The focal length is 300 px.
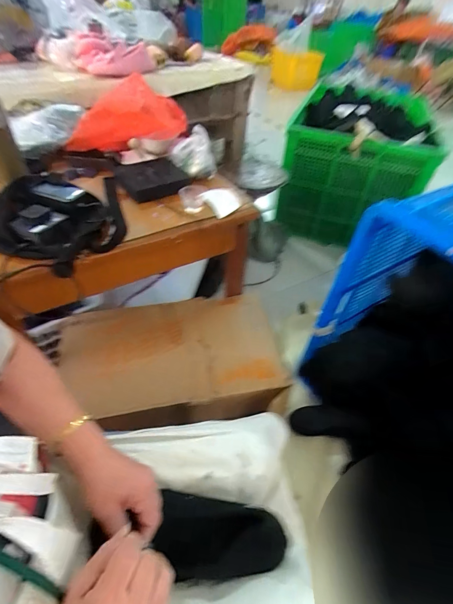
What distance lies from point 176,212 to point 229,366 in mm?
379

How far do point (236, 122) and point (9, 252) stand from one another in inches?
41.33

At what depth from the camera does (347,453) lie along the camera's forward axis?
85.2 centimetres

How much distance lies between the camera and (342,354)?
3.044 ft

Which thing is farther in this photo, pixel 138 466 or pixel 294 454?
pixel 294 454

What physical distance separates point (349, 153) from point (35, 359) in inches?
52.82

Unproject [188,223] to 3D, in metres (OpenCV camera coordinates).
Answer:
(-0.082, -0.168, 0.652)

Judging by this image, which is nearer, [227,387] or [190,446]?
[190,446]

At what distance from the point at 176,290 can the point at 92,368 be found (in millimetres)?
556

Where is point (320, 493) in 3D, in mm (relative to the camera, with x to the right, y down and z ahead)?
(257, 526, 837)

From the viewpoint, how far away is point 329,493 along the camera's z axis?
2.729 feet

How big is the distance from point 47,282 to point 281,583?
1.967 ft

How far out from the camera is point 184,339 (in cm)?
77.0

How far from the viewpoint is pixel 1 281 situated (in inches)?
20.25

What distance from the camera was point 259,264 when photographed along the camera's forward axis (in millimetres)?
1429

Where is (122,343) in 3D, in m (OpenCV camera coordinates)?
(-0.265, 0.106, 0.777)

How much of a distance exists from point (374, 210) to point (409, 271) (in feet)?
1.364

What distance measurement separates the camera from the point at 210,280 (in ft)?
4.033

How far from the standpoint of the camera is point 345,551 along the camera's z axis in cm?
75.5

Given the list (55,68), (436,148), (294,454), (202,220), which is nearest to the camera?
(202,220)

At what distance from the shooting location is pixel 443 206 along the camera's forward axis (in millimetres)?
617

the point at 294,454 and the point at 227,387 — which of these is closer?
the point at 227,387

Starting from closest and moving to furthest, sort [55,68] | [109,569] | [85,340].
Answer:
[109,569], [85,340], [55,68]
